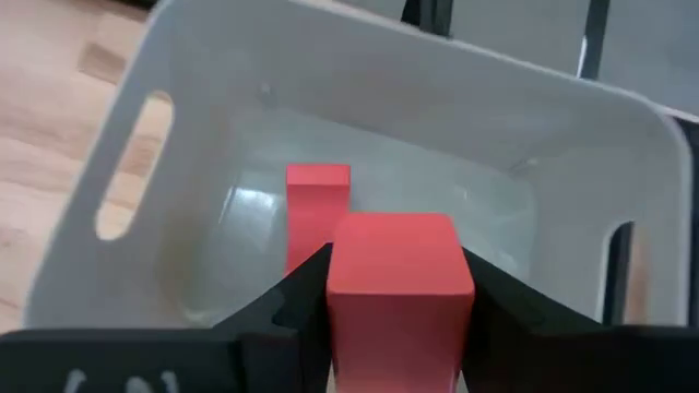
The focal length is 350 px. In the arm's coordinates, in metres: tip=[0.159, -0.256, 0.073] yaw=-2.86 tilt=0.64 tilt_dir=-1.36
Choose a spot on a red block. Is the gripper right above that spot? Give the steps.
Red block: pixel (399, 277)
Where the gripper would land: (387, 258)
Error right in the image: about -0.002 m
Error up in the image: about -0.008 m
Image right, in the arm's axes = (cos(yaw), sin(yaw)) = (cos(-2.86), sin(-2.86)) = (-0.961, -0.278)
Image up, in the arm's axes = (-sin(yaw), cos(yaw)) = (0.278, -0.961)
Move = error right * image right + error up * image up = -0.002 * (-0.961, -0.278) + (-0.008) * (0.278, -0.961) = (0.000, 0.008) m
Goal = tip + move = (0.159, -0.256) + (0.000, 0.008) = (0.159, -0.248) m
Length of the move = sqrt(0.000^2 + 0.008^2) = 0.008 m
Lined up (within 0.02 m)? 0.008 < 0.02, so yes
